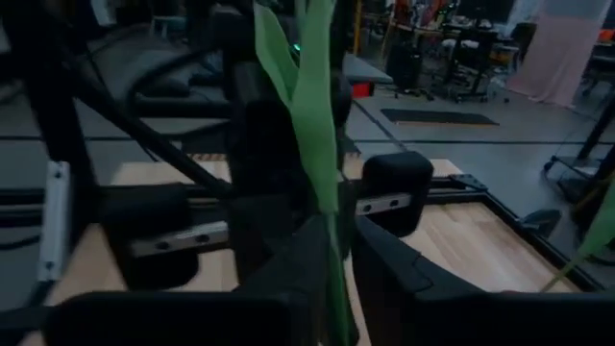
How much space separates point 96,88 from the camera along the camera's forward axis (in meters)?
0.368

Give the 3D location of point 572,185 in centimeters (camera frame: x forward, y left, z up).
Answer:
(227.7, -192.7, -8.8)

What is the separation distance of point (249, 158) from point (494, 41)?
15.177ft

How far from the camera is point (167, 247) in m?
0.160

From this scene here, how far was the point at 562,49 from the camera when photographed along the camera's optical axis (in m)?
3.757

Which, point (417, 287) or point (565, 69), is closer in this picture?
point (417, 287)

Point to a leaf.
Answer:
(332, 226)

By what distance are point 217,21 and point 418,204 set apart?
16.9 cm

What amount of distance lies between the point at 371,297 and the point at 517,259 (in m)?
0.531

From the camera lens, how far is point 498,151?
280.4 centimetres

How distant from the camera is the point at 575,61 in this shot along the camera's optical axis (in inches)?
147.35

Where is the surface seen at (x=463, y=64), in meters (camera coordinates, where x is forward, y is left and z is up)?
(4.053, -2.001, 1.423)

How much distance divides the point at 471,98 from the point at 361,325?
4399mm

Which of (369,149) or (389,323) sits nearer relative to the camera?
(389,323)

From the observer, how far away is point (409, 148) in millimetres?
2624

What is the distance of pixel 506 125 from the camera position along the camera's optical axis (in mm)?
3381

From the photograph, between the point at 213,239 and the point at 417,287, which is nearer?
the point at 417,287

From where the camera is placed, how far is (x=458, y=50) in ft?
12.933
